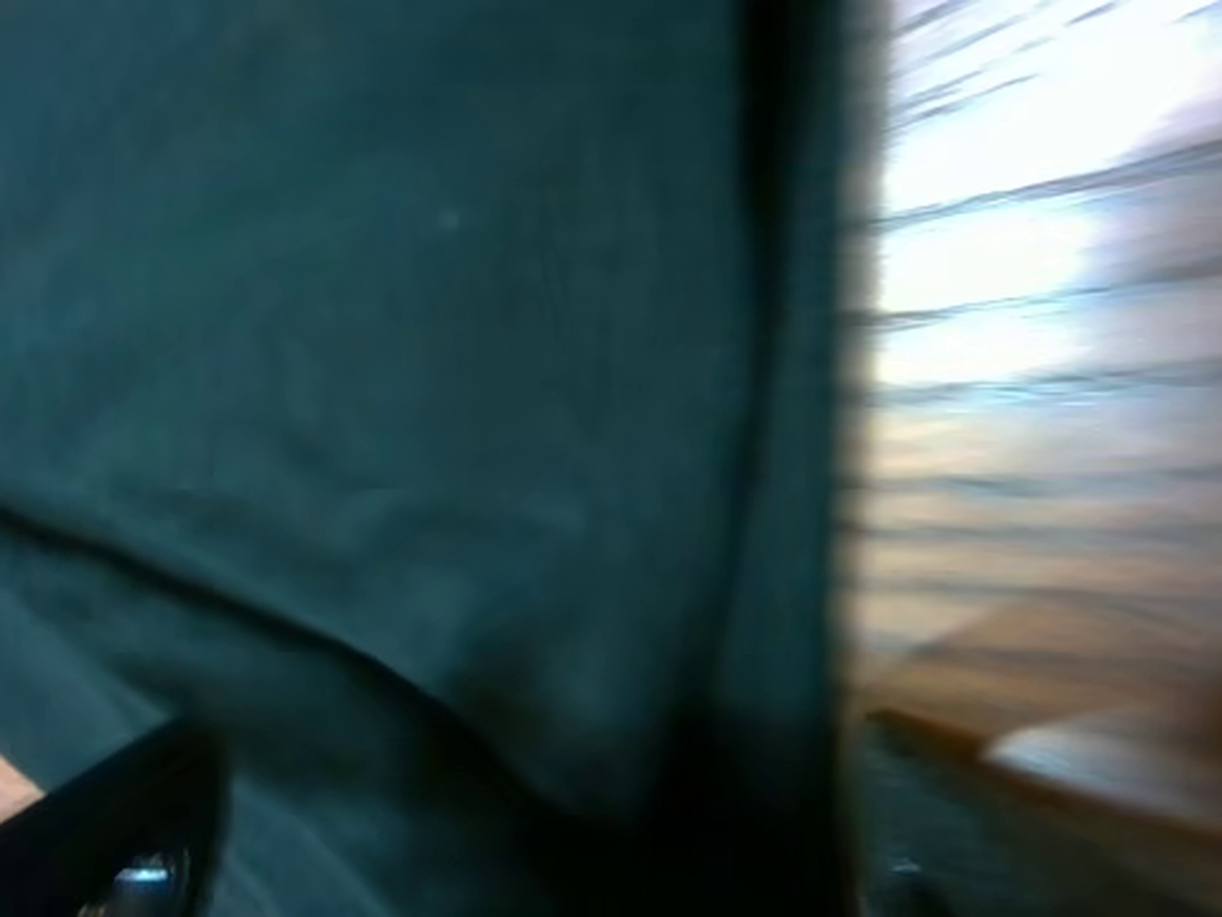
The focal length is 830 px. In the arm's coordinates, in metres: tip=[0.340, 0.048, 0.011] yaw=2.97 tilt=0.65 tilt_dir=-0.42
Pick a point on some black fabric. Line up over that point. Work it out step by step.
Black fabric: pixel (281, 309)
Where the gripper would land: (623, 680)
Offset right in the picture ~ -0.070 m
Offset up in the picture ~ 0.045 m
Picture right, in the arm's axes = (cos(yaw), sin(yaw)) = (cos(2.97), sin(2.97)) = (-0.985, 0.171)
Picture up, in the arm's axes = (-sin(yaw), cos(yaw)) = (-0.171, -0.985)
Move = offset right * picture right + offset up * picture up = -0.070 * (-0.985, 0.171) + 0.045 * (-0.171, -0.985) = (0.061, -0.056) m
Target = tip + move = (0.340, 0.048) + (0.061, -0.056) = (0.401, -0.008) m
Length of the move = sqrt(0.061**2 + (-0.056)**2) = 0.083 m
Already lined up (within 0.02 m)? 0.083 >= 0.02, so no
